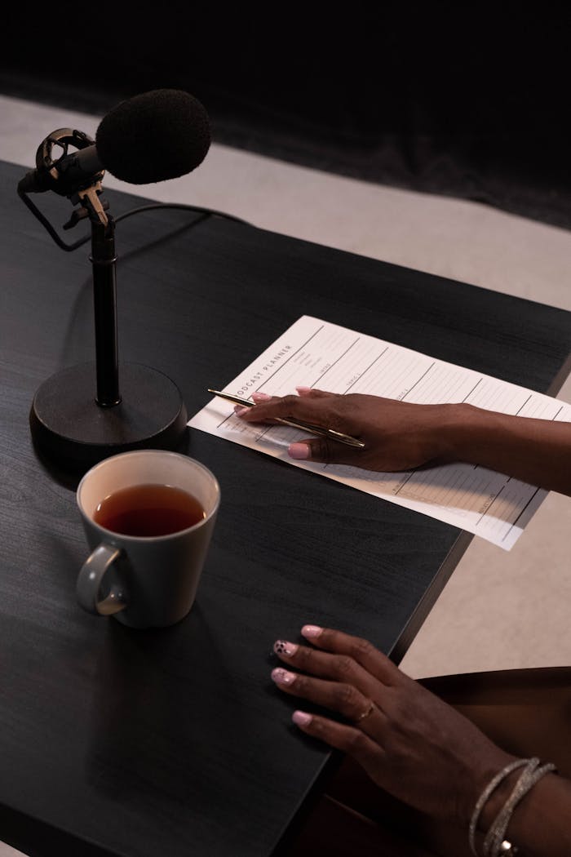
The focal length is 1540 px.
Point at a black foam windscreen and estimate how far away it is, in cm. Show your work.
Location: (154, 136)
Edges: (98, 153), (209, 120)
Span in the image = sqrt((209 - 98)^2 + (153 - 120)^2) = 116 px
Real span ≈ 7.6 cm
Depth = focal length * real span / span in the image = 1540 * 7.6 / 116 = 100.9 cm
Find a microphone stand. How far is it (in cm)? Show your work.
Location: (109, 410)
Edges: (99, 175), (104, 456)
Span in the image = sqrt((104 - 99)^2 + (456 - 175)^2) = 281 px
Real span ≈ 20.5 cm
Depth = focal length * real span / span in the image = 1540 * 20.5 / 281 = 112.3 cm
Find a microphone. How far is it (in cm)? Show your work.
Location: (77, 176)
Edges: (95, 462), (131, 99)
Span in the image = sqrt((131 - 95)^2 + (462 - 99)^2) = 365 px
Real span ≈ 26.0 cm
Depth = focal length * real span / span in the image = 1540 * 26.0 / 365 = 109.7 cm
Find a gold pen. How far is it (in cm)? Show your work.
Location: (295, 424)
Edges: (208, 389), (364, 446)
Span in the image = sqrt((364 - 208)^2 + (446 - 389)^2) = 166 px
Real span ≈ 12.6 cm
Depth = focal length * real span / span in the image = 1540 * 12.6 / 166 = 116.9 cm
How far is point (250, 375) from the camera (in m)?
1.244
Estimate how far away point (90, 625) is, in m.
1.019
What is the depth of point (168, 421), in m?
1.133
